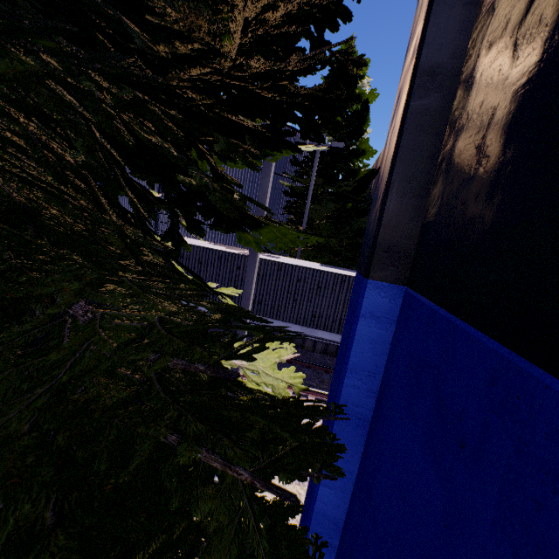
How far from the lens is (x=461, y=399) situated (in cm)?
181

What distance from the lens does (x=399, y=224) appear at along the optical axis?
334 cm

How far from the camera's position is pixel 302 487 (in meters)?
6.23

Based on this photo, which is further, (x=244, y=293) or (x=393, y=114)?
(x=244, y=293)

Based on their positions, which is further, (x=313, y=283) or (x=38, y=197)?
(x=313, y=283)

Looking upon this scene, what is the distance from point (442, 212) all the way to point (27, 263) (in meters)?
3.35

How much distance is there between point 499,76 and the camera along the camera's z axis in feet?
7.14

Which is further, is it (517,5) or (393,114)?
(393,114)

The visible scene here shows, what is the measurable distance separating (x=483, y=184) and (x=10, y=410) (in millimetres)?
2828

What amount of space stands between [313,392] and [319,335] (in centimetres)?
229

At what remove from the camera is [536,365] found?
1290mm

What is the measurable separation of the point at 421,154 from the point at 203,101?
2454 millimetres

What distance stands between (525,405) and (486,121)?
2.12 metres

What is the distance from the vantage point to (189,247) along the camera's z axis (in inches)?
183

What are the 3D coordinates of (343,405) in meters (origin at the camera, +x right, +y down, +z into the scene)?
(0.76, 1.48, 3.29)

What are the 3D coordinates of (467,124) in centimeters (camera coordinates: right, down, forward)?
(174, -143, 258)

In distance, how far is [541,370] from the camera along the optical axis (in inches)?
49.8

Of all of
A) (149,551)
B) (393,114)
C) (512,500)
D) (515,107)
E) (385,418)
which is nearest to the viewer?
(512,500)

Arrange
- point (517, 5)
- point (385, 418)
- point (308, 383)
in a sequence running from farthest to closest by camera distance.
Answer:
point (308, 383) > point (385, 418) > point (517, 5)

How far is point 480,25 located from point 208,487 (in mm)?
4789

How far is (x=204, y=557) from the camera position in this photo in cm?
170

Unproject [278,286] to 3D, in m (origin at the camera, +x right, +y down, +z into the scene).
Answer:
(-0.05, 0.26, 11.24)

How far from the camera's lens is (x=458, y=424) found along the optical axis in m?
1.78
